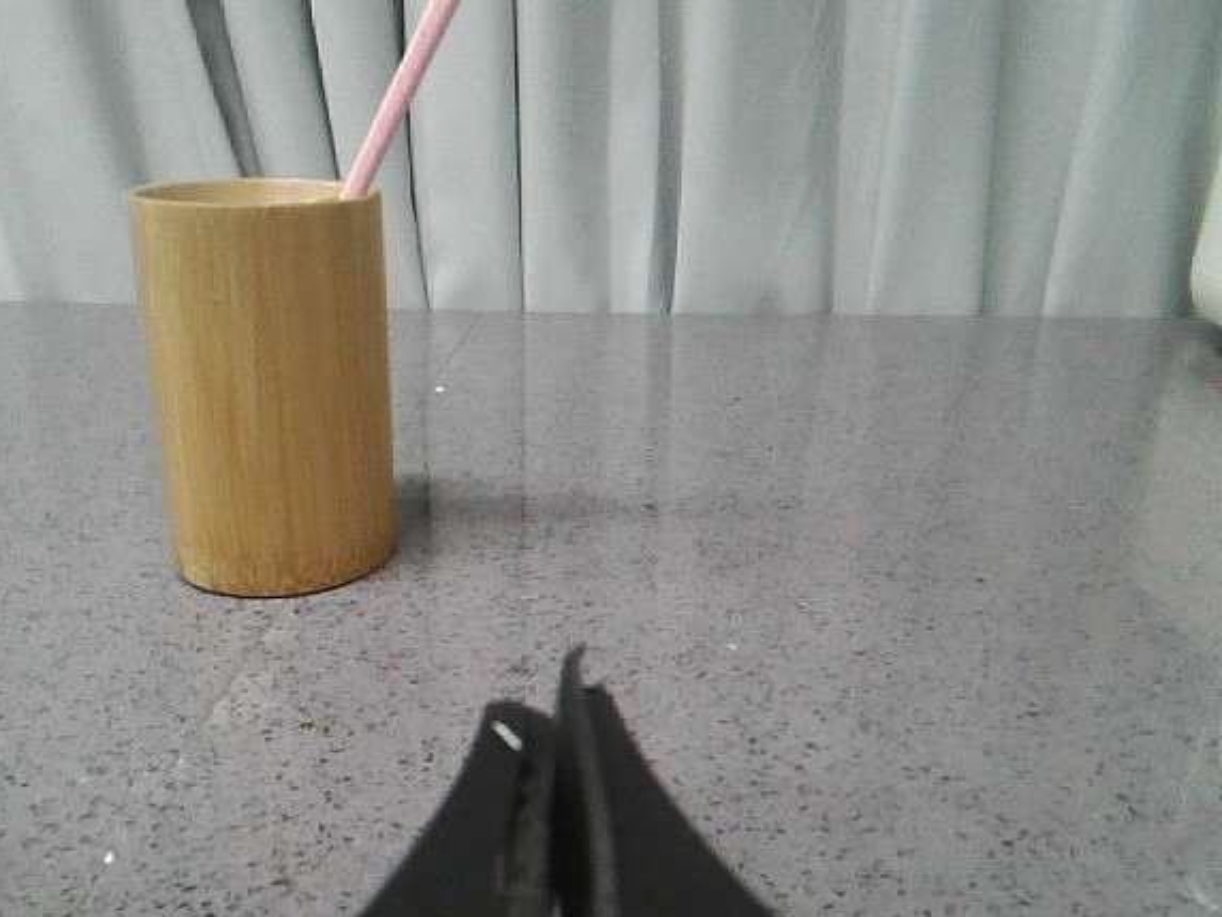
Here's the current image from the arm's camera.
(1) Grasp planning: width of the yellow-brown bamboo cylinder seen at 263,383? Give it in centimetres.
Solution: Around 7.6 cm
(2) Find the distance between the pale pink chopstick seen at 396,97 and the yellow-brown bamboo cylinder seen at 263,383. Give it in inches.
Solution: Around 3.9 in
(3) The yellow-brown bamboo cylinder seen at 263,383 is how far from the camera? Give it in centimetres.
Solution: Around 33.1 cm
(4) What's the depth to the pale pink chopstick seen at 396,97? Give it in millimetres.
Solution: Around 329 mm
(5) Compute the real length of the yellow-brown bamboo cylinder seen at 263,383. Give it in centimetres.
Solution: Around 15.0 cm
